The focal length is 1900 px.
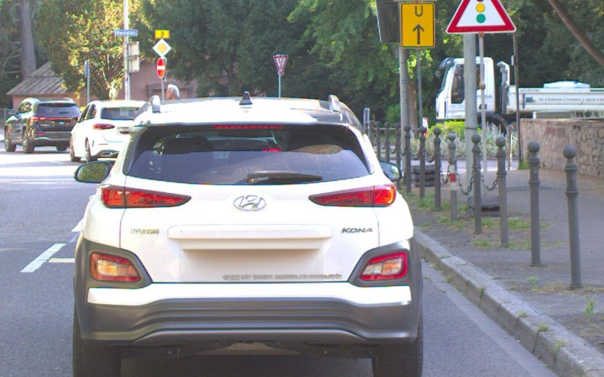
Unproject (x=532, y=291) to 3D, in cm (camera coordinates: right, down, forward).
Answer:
(173, 77, 1441)

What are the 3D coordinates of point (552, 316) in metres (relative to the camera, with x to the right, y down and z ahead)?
(1.68, 0.85, 12.82)

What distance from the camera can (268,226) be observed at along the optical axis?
365 inches

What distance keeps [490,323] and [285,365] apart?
11.7ft

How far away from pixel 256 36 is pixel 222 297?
60831 millimetres

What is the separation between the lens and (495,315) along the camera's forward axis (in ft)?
45.8

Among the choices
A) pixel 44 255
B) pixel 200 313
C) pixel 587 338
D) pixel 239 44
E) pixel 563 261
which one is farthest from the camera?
pixel 239 44

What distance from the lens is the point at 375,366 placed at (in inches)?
385

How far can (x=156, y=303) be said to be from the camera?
366 inches

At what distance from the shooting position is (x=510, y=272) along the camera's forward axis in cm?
1592

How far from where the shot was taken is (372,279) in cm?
940

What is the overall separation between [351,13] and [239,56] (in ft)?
18.9

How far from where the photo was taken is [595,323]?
12163 mm

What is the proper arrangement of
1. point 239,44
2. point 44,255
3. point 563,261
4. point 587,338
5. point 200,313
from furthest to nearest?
point 239,44 > point 44,255 > point 563,261 > point 587,338 > point 200,313

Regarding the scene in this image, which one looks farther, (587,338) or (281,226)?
(587,338)

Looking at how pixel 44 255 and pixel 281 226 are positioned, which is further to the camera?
pixel 44 255

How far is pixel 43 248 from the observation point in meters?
19.9

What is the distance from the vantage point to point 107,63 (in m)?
77.8

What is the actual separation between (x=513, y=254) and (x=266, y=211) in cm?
866

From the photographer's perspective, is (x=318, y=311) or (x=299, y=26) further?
(x=299, y=26)

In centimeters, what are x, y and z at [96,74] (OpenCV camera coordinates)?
(-838, -460, 7728)

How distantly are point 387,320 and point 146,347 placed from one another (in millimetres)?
1187

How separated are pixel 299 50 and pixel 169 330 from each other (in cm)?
5994
